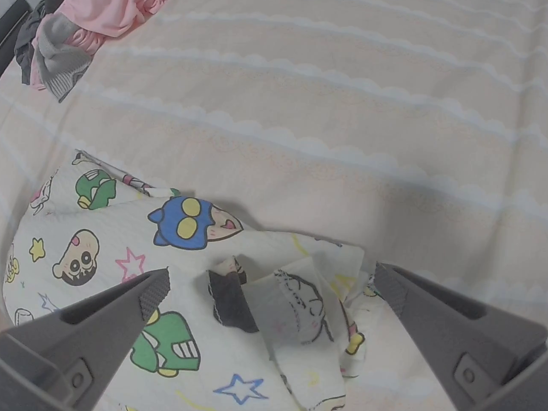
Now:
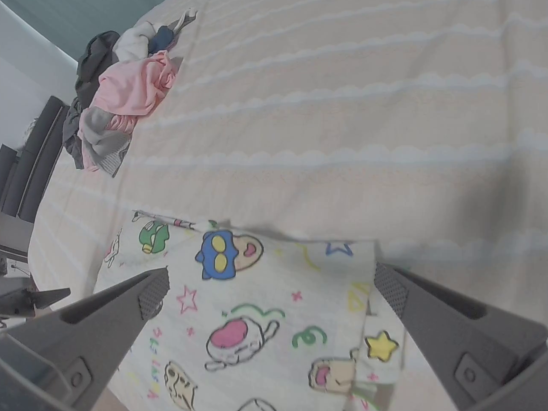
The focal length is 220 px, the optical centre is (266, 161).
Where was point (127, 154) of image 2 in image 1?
[82, 78]
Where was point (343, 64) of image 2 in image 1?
[368, 55]
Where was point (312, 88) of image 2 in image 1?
[328, 67]
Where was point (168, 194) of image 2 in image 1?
[122, 140]
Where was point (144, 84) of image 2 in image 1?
[124, 1]
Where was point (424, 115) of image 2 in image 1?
[438, 140]
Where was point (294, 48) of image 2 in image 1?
[316, 16]
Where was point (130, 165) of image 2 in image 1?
[82, 92]
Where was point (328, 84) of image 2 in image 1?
[348, 70]
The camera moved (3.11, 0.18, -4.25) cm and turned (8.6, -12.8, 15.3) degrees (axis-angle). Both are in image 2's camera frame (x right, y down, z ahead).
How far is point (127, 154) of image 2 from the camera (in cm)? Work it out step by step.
In image 1: (82, 78)
Lens distortion: too large to triangulate
Depth by eye: about 39.3 cm
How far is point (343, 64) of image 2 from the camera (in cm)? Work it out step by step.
In image 1: (368, 55)
Lens distortion: too large to triangulate
Depth by eye: about 23.7 cm
